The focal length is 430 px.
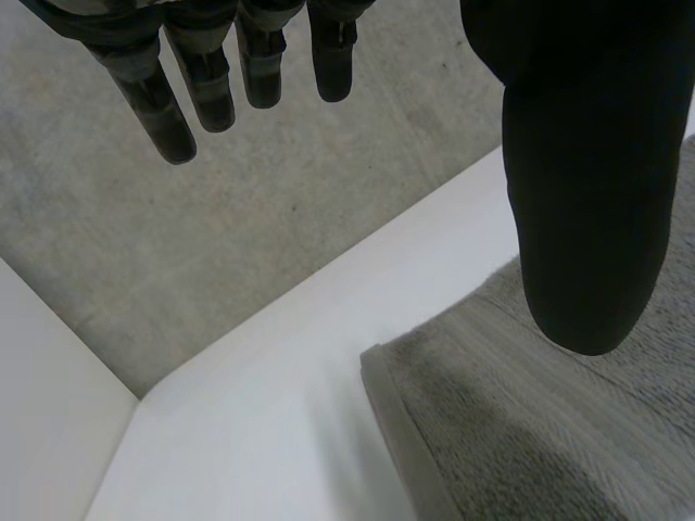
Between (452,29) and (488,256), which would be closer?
(488,256)

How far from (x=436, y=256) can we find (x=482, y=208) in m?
0.097

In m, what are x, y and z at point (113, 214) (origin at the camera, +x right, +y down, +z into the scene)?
(-0.325, -0.069, 0.586)

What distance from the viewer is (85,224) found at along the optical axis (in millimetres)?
581

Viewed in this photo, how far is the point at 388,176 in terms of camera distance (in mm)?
659

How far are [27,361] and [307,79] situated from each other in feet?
1.639

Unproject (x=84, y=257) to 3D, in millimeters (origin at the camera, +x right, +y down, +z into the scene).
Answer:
(-368, -9, 590)

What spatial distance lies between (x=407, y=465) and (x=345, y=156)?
0.486 meters

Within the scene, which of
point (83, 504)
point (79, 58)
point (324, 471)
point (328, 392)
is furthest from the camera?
point (79, 58)

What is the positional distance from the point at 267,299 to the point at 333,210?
0.559 feet

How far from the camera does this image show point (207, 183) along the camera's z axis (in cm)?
60.3

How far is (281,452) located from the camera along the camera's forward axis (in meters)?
0.311

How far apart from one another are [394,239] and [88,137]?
0.429m

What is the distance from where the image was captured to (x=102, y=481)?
46.1 cm

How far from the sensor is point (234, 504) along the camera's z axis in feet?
0.954

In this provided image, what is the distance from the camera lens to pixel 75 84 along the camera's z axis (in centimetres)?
54.2

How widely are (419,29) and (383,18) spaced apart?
2.21 inches

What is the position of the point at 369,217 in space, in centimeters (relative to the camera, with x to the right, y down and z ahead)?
(3.3, -7.2, 66.5)

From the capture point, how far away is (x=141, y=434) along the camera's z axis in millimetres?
505

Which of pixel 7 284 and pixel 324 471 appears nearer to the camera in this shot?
pixel 324 471

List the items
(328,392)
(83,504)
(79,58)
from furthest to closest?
(79,58) > (83,504) > (328,392)

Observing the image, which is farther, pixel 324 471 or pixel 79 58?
pixel 79 58

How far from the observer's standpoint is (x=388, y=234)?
0.621m
